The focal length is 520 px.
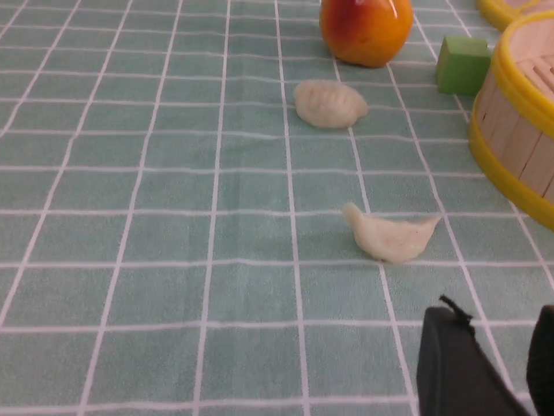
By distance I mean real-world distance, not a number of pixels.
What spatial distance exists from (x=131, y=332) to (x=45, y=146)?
0.169 meters

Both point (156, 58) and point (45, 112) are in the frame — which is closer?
point (45, 112)

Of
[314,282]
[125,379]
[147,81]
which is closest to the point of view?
[125,379]

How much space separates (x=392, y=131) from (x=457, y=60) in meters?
0.089

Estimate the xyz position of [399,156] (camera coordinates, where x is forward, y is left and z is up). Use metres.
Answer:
(0.371, -0.088, 0.037)

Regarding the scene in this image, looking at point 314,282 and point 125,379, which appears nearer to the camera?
point 125,379

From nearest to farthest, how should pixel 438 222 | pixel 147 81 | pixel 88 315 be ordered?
pixel 88 315, pixel 438 222, pixel 147 81

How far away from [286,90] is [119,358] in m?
0.262

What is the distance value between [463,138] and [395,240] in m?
0.143

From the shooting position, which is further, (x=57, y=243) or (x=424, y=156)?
(x=424, y=156)

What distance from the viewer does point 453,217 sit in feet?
1.073

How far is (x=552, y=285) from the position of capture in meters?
0.290

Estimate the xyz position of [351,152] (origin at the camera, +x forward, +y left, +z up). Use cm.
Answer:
(37.1, -5.3, 3.9)

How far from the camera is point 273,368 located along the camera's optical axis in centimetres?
24.2

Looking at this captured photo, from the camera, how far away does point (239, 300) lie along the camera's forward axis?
0.887 ft

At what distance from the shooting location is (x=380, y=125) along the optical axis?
0.400m

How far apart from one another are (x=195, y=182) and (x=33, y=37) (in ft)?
0.819

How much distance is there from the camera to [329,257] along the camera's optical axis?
29.6 cm

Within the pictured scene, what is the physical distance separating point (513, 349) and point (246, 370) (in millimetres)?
133

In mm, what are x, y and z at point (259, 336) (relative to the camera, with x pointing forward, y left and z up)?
(255, 9, -63)

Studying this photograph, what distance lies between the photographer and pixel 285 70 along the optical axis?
0.455 metres

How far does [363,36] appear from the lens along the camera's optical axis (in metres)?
0.432

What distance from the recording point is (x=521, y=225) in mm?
325
